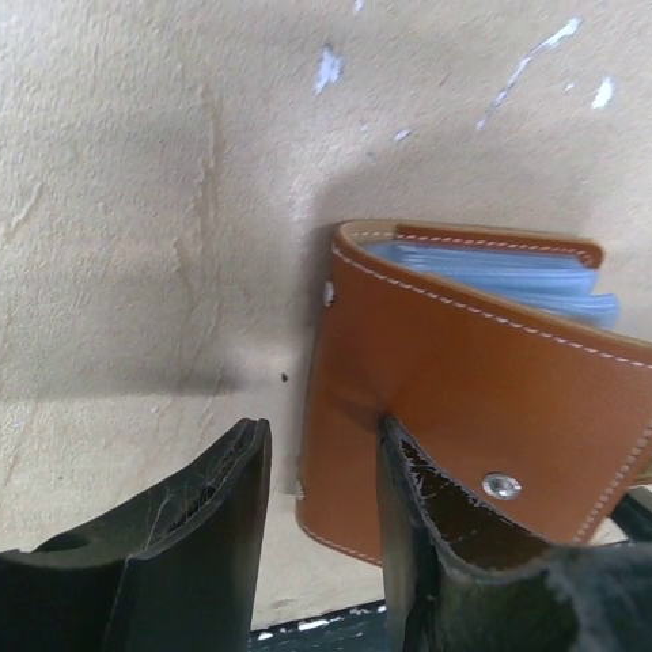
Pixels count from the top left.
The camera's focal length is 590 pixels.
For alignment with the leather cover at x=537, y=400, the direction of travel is right.
